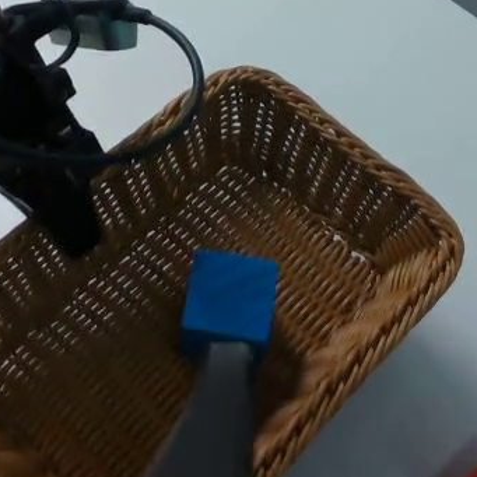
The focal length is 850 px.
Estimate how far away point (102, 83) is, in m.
0.69
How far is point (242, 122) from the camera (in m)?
0.60
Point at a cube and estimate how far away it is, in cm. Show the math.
Pixel: (230, 298)
Edges: (186, 299), (274, 307)
Size in pixels = sqrt((274 - 186)^2 + (307 - 299)^2) = 88 px
Actual size: about 4.9 cm
Depth = focal length * actual size / size in pixels = 850 * 4.9 / 88 = 47.3 cm
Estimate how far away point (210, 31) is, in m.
0.73
